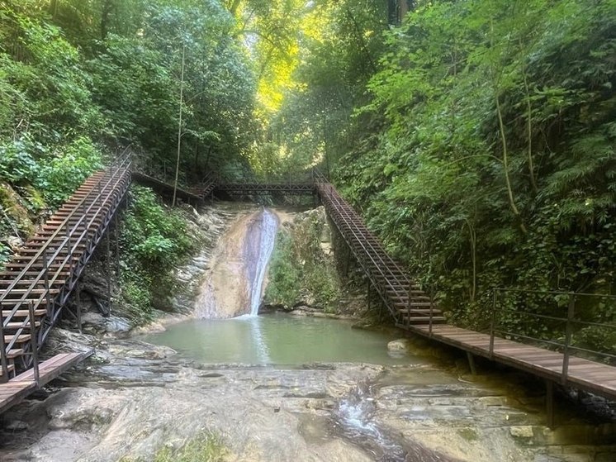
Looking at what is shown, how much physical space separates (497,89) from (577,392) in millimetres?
5746

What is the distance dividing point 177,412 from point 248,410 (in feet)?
3.00

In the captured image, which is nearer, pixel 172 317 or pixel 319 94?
pixel 172 317

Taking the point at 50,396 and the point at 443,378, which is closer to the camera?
the point at 50,396

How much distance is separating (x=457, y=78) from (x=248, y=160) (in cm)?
1884

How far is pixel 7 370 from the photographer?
15.6 feet

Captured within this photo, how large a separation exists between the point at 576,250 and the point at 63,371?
345 inches

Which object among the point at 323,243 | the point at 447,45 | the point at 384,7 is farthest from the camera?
the point at 384,7

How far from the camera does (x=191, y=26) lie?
19969 mm

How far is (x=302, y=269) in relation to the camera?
15242 millimetres

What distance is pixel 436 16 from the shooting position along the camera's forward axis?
7844mm

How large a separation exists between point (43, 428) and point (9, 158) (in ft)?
25.1

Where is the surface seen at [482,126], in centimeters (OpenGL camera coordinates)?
(430, 256, -903)

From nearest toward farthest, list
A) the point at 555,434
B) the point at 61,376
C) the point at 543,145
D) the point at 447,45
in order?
the point at 555,434 → the point at 61,376 → the point at 543,145 → the point at 447,45

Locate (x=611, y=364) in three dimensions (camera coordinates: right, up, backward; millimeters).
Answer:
(4446, -1948, -5375)

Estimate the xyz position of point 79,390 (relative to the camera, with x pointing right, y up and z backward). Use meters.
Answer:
(-3.41, -2.38, -5.47)

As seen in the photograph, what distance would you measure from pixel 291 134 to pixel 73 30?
1290 cm

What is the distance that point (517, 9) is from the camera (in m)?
6.82

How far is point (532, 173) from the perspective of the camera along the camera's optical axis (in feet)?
24.6

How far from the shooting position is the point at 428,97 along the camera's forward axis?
9.16 meters

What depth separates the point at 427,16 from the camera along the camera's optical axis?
7.78 metres

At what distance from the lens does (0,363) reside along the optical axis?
479 cm

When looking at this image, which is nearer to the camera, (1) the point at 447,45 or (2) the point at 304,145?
(1) the point at 447,45
